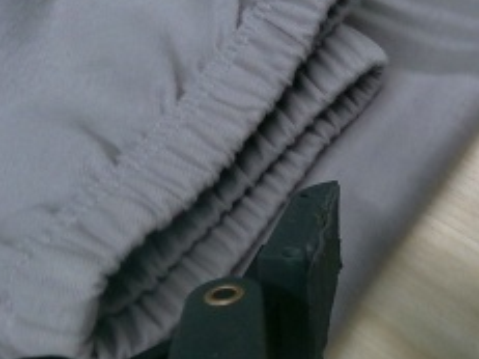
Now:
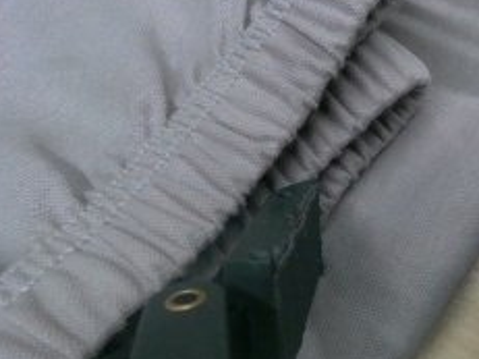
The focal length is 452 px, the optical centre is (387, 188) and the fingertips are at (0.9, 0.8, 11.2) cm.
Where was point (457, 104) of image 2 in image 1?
[412, 81]
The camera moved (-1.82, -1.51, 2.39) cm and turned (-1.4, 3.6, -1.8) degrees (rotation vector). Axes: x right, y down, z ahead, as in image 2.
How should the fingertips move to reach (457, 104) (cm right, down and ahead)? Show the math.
In image 1: (412, 81)
Lens distortion: small
With the camera's turn undone = (412, 81) rotated by (1.4, -3.6, 1.8) degrees = (387, 70)
Disparity in x = 387 - 457 = -70 px
Pixels from centre = 387 - 387 = 0 px
Depth = (focal length · move right - pixels from centre · move ahead) / disparity = (452 · (-1.82) - 0 · 2.39) / (-70) = (-822.64 - 0) / (-70) = -822.64 / (-70) = 11.8 cm
Right of the camera = (x - centre x) · depth / focal length = (457 - 387) · 11.8 / 452 = 1.8 cm
Down from the camera = (y - centre y) · depth / focal length = (104 - 188) · 11.8 / 452 = -2.2 cm
From the fingertips = (right, down, depth) - fingertips = (1.8, -2.2, 11.8) - (0.9, 0.8, 11.2) = (0.9, -3.0, 0.6) cm
Would closing now pinch that exact spot? no
